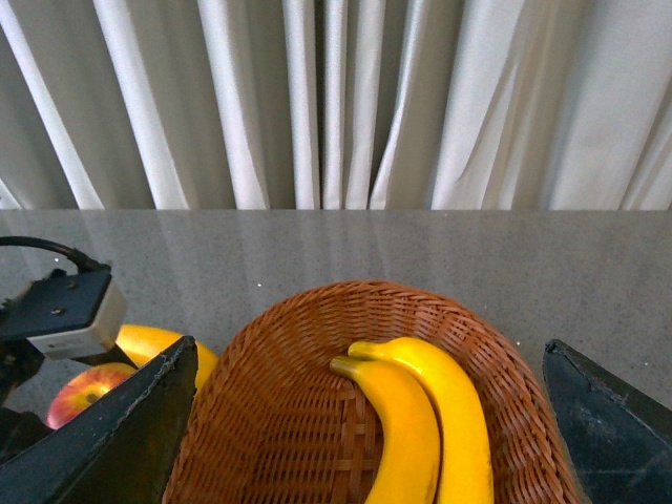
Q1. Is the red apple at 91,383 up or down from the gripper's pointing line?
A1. down

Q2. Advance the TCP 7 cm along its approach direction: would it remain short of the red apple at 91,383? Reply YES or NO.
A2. YES

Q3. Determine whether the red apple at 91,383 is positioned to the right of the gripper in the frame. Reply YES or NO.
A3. NO

